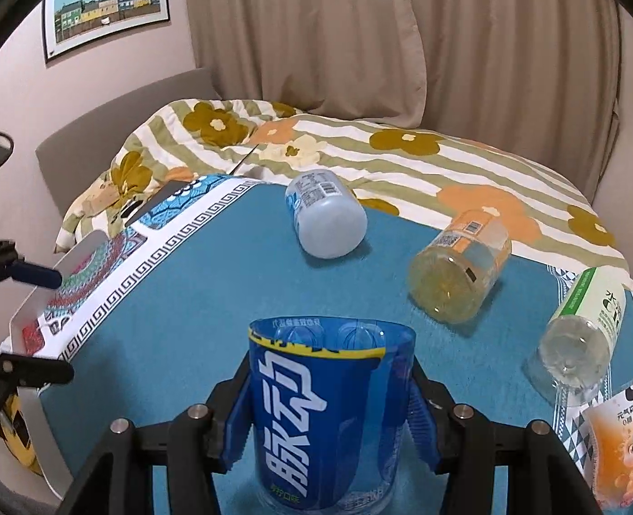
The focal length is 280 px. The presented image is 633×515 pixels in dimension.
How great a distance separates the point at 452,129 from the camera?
1.08m

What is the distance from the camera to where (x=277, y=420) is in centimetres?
7.5

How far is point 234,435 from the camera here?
0.07 meters

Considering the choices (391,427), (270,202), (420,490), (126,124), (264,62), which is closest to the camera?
(391,427)

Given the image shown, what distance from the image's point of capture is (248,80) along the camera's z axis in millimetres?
1307

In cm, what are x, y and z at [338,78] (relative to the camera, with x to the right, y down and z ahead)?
(9.5, -86.7, 114.7)

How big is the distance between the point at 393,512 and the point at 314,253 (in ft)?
0.66

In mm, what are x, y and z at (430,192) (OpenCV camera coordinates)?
(293, -175, 671)

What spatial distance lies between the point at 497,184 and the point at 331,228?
724 millimetres

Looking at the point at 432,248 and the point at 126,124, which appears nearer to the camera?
the point at 432,248

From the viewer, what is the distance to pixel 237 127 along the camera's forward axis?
1161 millimetres

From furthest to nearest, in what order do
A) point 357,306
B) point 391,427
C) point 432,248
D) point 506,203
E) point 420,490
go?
point 506,203, point 357,306, point 432,248, point 420,490, point 391,427

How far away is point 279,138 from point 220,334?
1.02 m

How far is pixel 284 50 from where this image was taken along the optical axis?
3.757ft

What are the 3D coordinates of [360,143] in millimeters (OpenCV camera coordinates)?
(152, -406, 928)

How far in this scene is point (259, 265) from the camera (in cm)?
25.5

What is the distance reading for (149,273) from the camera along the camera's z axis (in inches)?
10.44

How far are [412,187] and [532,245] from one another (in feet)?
1.12

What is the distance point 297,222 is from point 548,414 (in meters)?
0.25

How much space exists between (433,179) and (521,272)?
56.3 centimetres

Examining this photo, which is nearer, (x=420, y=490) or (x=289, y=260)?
(x=420, y=490)

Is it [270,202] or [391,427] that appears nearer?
[391,427]

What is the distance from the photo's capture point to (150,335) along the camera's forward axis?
205 millimetres
